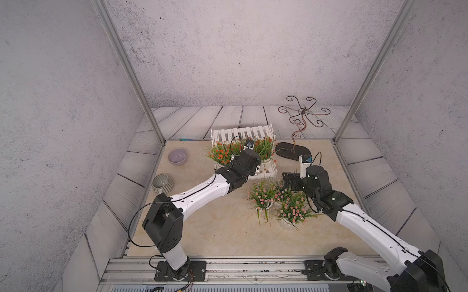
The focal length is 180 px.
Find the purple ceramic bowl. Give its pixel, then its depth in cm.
(176, 156), 110.3 cm
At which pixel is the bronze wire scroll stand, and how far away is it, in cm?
(304, 112), 92.3 cm
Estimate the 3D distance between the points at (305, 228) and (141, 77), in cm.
109.5
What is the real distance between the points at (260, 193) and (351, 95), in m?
0.757
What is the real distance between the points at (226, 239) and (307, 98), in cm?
81.0
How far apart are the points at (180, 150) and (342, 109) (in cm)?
99.1
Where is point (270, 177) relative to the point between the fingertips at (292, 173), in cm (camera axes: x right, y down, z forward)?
-9.4, 2.2, 2.6
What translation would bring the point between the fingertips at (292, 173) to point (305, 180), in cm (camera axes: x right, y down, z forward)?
1.2, 1.5, -12.5
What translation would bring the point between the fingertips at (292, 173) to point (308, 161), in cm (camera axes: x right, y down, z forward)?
2.5, -5.6, -12.6
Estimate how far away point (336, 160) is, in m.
1.126
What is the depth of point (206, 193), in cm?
52.5
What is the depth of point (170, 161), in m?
1.061
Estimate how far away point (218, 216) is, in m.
0.908
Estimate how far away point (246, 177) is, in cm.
66.3
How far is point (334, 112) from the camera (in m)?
1.119
